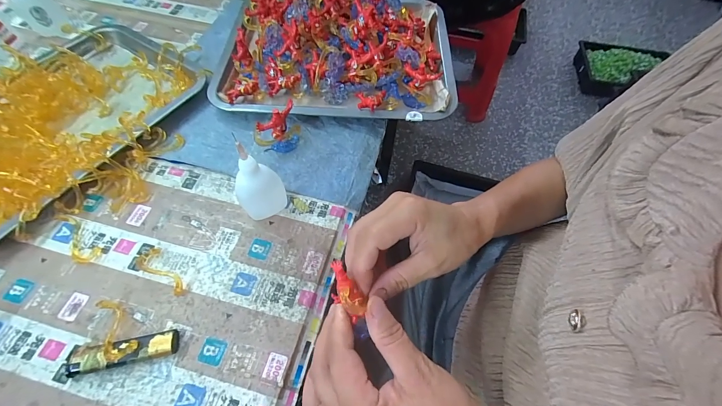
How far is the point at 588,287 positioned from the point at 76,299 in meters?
0.42

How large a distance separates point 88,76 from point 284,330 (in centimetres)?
39.5

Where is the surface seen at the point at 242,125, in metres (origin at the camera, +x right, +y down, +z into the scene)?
(-0.147, -0.097, 0.388)

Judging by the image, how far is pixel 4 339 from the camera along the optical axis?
0.26 m

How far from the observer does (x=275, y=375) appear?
0.848ft

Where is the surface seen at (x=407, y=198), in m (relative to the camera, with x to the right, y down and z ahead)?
(0.037, -0.004, 0.243)

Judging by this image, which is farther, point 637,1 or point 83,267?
point 637,1

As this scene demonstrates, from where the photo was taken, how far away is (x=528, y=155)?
128.8 cm

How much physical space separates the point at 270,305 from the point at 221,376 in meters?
0.07

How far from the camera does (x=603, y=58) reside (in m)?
1.49

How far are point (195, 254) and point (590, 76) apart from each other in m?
1.77

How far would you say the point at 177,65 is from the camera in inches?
16.30

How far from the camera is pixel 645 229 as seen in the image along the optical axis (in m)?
0.19

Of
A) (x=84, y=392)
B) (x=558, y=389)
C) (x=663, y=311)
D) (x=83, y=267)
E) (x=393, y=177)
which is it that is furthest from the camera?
(x=393, y=177)

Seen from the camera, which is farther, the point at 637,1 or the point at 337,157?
the point at 637,1

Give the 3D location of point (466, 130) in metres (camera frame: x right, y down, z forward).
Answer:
(0.447, -0.309, 1.325)

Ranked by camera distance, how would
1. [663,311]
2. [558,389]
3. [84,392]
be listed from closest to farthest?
[663,311] → [558,389] → [84,392]

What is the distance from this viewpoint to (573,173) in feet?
1.10

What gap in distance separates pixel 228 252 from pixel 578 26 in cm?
220.2

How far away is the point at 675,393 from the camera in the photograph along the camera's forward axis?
145 mm

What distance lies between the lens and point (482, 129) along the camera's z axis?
1339mm

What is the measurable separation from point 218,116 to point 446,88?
290 millimetres

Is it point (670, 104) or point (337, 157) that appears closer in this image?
point (670, 104)
